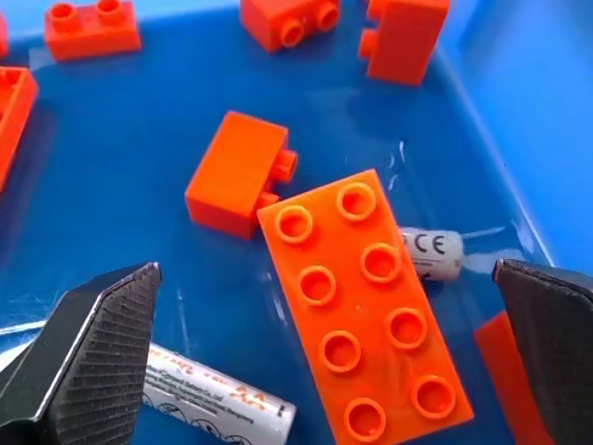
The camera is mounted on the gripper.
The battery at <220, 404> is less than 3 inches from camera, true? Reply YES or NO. NO
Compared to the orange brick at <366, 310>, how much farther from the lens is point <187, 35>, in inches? 2.3
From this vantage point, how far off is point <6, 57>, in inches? 6.2
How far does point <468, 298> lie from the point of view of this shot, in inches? 5.1
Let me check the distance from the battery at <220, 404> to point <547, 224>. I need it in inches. 3.7
